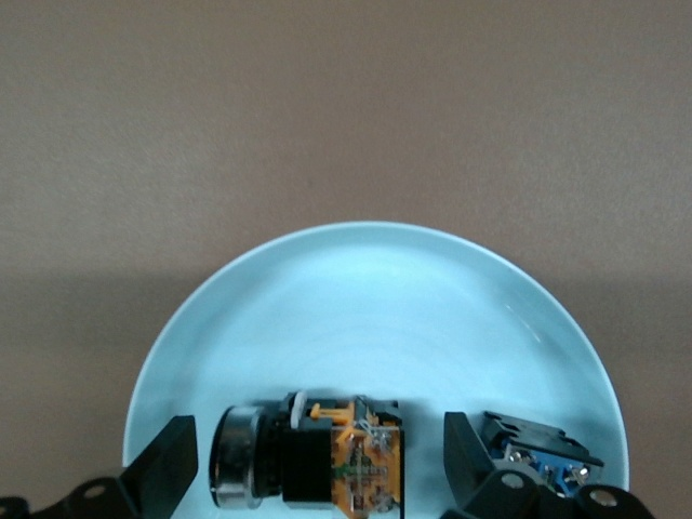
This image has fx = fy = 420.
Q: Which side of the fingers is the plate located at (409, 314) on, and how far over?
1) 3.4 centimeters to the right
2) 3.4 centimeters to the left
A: 1
